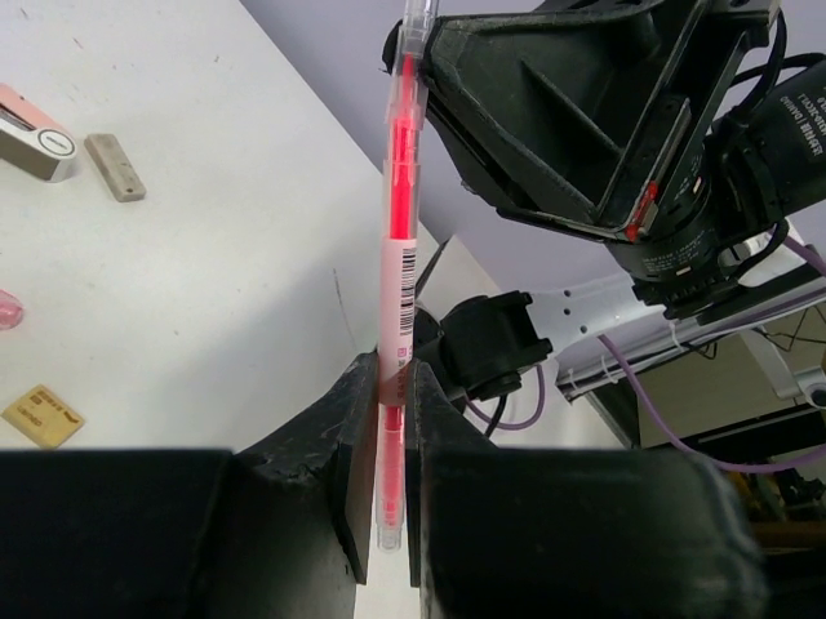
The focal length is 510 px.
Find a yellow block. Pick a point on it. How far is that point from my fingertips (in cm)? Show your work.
Where the fingertips would meet: pixel (392, 370), depth ≈ 14.9 cm
Yellow block: pixel (41, 415), depth ≈ 27.5 cm
Ahead = object depth - fingertip depth = 27.5 - 14.9 = 12.6 cm
Right of the fingertips ≈ -19.8 cm
Down from the fingertips ≈ 3.9 cm
Total distance = sqrt(ahead^2 + right^2 + down^2) = sqrt(12.6^2 + (-19.8)^2 + 3.9^2) = 23.8 cm
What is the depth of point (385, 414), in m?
0.13
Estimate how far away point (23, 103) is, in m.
0.33
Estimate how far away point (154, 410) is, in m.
0.33
